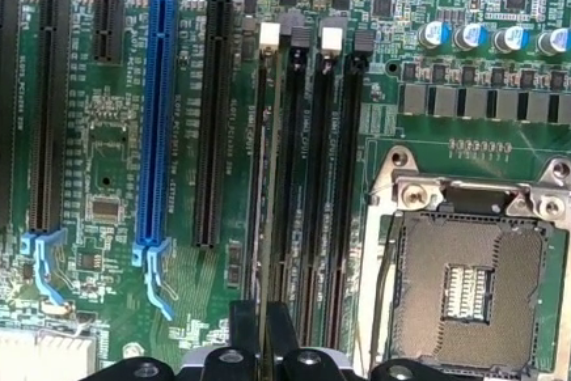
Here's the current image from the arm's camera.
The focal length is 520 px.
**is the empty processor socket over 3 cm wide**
yes

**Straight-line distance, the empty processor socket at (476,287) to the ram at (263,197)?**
around 8.4 cm

